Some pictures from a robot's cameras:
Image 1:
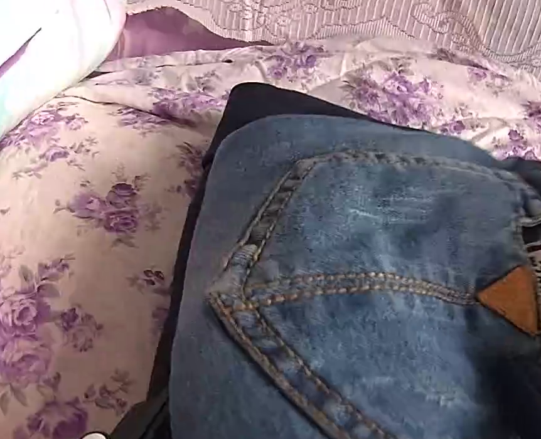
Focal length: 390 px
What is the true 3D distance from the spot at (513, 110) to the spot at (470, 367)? 0.277 m.
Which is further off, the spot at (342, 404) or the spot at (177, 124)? The spot at (177, 124).
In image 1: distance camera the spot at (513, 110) 0.271 m.
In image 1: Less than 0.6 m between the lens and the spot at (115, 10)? Yes.
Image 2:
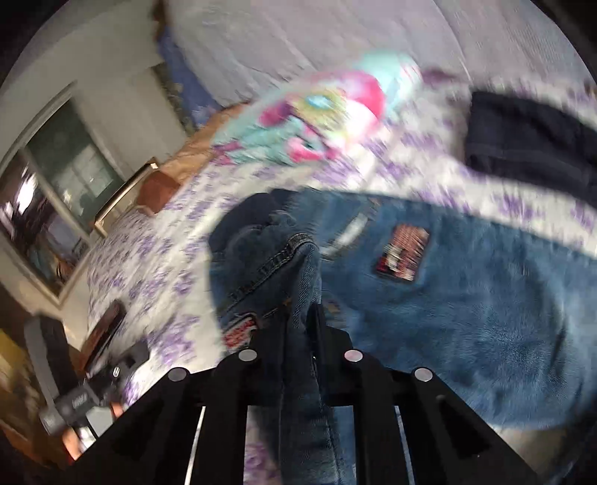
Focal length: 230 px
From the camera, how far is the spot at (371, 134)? 0.328 m.
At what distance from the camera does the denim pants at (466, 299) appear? 0.128 m.
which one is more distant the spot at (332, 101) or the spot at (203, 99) The spot at (203, 99).
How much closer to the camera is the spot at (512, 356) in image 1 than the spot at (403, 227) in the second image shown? 0.100 m.
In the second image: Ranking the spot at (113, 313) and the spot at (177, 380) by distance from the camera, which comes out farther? The spot at (113, 313).
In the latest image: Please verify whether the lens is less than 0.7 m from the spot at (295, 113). Yes.
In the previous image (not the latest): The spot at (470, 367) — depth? 0.082 m.
